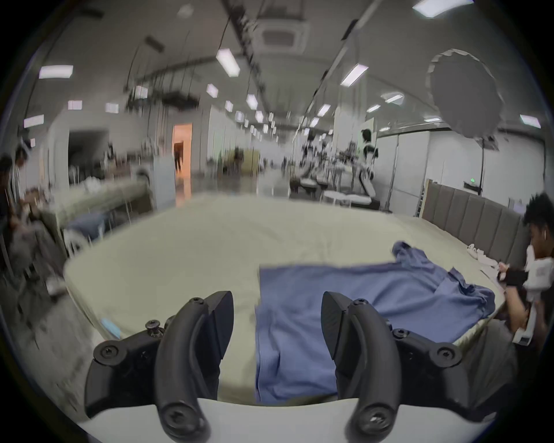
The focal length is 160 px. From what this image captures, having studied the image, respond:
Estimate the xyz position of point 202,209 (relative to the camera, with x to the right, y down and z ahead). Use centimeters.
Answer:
(-39.9, -6.7, 82.3)

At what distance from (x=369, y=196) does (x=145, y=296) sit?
3.152m

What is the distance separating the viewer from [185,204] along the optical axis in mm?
882

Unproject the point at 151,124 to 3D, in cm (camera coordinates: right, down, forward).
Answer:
(-556.5, -436.8, 499.8)

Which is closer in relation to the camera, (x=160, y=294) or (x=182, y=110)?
(x=160, y=294)

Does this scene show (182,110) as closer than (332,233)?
No

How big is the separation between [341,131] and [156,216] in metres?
6.599

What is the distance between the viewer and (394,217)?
3.512ft

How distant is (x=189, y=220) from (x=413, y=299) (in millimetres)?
834

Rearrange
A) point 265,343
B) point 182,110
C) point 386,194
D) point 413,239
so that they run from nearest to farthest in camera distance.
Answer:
point 265,343
point 413,239
point 386,194
point 182,110

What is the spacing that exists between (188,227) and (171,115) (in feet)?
27.965

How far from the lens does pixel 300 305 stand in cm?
29.3

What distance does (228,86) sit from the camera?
6.132m

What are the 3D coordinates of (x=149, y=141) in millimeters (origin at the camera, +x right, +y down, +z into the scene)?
(-2008, -1275, 1858)

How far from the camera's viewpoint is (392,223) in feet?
2.934

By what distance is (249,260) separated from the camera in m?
0.435

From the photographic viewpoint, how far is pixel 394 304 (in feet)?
0.873

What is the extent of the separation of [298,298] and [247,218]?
509 millimetres

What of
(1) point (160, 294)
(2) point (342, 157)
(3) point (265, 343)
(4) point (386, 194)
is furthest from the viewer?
(4) point (386, 194)

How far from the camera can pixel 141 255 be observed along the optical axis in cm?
37.6

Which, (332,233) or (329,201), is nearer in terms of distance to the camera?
(332,233)

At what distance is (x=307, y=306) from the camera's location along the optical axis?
0.291 metres

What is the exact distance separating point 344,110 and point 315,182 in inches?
148.30
